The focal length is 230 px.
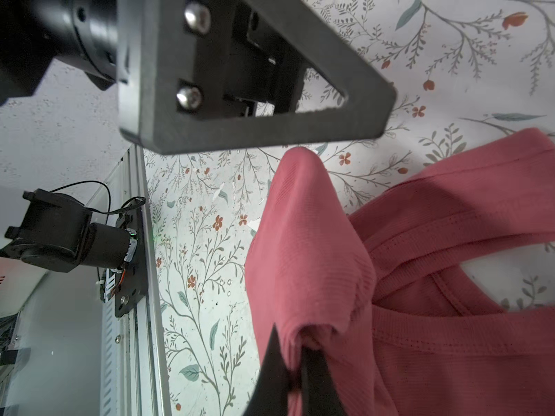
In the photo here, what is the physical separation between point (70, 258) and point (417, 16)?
514mm

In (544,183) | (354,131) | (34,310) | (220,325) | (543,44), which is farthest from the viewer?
(34,310)

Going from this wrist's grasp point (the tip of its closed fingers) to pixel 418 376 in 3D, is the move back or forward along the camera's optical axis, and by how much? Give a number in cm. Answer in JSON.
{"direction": "forward", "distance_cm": 4.5}

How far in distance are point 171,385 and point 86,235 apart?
0.237 meters

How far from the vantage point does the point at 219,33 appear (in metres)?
0.075

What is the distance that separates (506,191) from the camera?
0.136m

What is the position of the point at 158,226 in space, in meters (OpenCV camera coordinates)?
(-0.198, 0.029, 0.410)

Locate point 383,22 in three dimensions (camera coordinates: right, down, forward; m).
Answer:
(0.124, -0.203, 0.257)

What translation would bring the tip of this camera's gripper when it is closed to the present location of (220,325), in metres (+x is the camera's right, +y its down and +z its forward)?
(-0.067, 0.071, 0.166)

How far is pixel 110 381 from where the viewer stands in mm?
343

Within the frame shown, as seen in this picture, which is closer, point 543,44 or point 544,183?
point 544,183

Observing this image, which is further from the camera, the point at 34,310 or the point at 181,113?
the point at 34,310

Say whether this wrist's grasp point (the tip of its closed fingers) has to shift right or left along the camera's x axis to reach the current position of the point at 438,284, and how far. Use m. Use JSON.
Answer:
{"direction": "right", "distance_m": 0.102}

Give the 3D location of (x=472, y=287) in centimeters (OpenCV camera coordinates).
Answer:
(12.6, 4.8, 14.0)

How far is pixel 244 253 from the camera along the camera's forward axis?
0.273 meters

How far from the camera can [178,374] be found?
276 millimetres

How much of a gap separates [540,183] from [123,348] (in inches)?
18.72

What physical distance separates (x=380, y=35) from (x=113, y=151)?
653 millimetres

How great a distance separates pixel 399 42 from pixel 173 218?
381 millimetres

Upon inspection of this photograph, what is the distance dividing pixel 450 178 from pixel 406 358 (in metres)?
0.118

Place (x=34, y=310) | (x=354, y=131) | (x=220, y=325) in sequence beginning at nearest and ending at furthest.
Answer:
(x=354, y=131) → (x=220, y=325) → (x=34, y=310)

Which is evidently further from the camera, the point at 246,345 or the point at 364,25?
the point at 364,25

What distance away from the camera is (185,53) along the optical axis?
0.072 metres

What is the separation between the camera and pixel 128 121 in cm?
7.9

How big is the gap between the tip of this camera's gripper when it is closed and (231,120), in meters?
0.080

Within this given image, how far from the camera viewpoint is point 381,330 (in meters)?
0.155

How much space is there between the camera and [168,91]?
0.074 m
